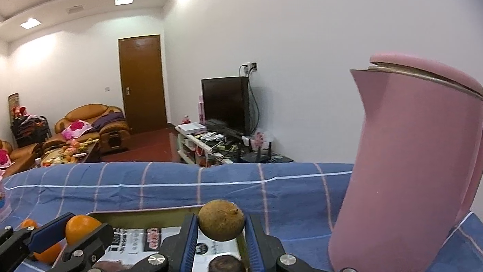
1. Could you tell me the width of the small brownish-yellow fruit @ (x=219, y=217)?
Best guess: 1.0 inches.
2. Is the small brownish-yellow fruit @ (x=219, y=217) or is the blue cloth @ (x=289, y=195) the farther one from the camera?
The blue cloth sits farther back.
